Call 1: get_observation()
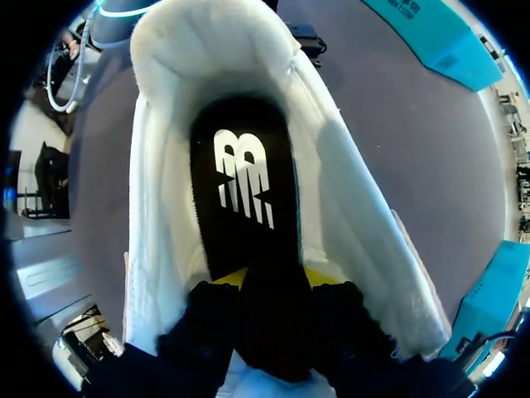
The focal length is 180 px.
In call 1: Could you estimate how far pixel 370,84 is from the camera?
0.131 m.
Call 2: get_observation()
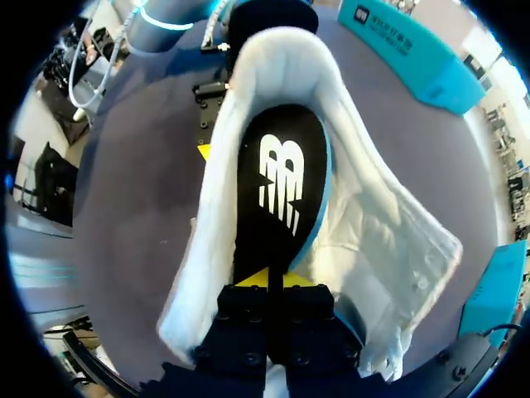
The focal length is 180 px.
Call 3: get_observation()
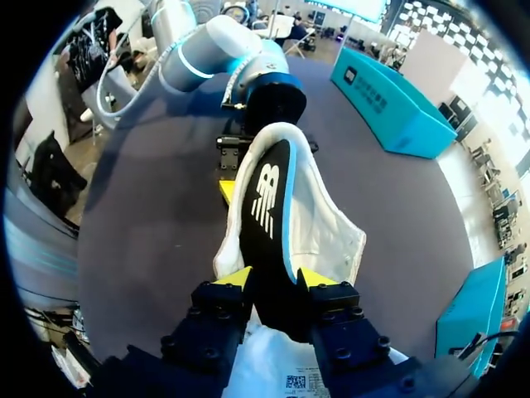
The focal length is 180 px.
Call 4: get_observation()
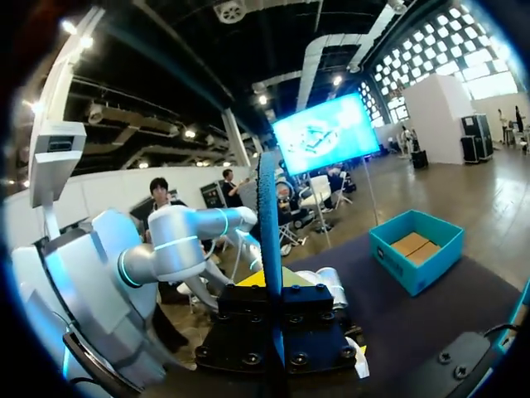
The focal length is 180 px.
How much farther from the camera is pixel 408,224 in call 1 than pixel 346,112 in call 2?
0.057 m.
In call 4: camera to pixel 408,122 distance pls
4.905 m.
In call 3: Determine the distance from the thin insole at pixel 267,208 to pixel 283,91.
0.127 m.
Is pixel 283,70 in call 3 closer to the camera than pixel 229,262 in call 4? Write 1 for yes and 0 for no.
1
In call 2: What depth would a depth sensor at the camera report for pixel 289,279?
0.097 m.
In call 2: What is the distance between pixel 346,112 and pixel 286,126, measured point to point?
0.036 m.
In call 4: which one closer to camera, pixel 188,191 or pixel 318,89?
Pixel 188,191.
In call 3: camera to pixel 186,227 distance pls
0.199 m.
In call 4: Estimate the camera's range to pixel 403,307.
0.391 m.
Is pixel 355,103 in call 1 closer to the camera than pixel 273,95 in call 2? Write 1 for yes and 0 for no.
0
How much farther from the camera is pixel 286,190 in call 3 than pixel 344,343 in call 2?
0.070 m.
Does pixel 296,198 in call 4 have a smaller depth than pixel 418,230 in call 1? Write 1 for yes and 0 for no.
0
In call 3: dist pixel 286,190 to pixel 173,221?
0.165 m.
